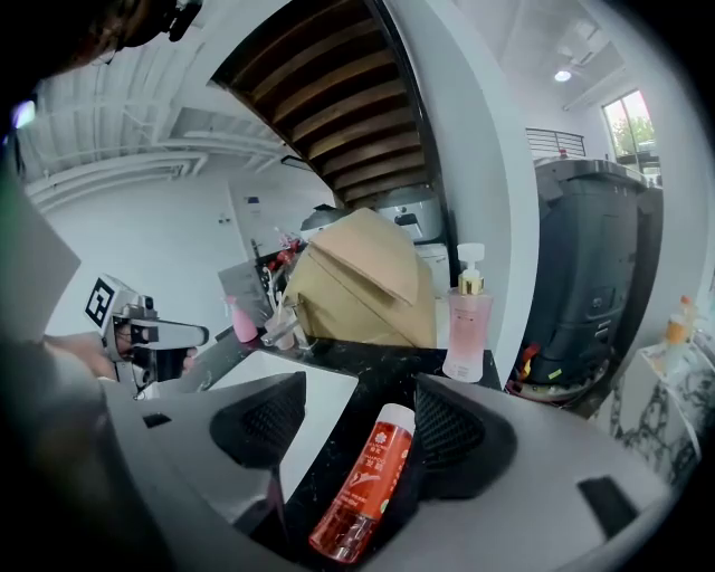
Pixel <401, 235> farther than pixel <364, 227> by?
1) 16.1 centimeters
2) 27.9 centimeters
Answer: 1
Less than 20 centimeters between the lens and pixel <375, 360>?
1) Yes
2) No
Answer: 2
Can you tell how far pixel <463, 317> is from the camera?
1) 11.3 centimeters
2) 24.0 centimeters
Answer: 2
How far does pixel <412, 245> lie from the point of view of this shot?
1) 32.4 centimeters
2) 16.4 centimeters
3) 63.9 centimeters
Answer: 3
is pixel <491, 348> more distant from the lens than pixel <385, 168>
1) No
2) Yes
Answer: 1
how far pixel <401, 235> from pixel <364, 227>
1) 15.8 centimeters
2) 22.6 centimeters
Answer: 2
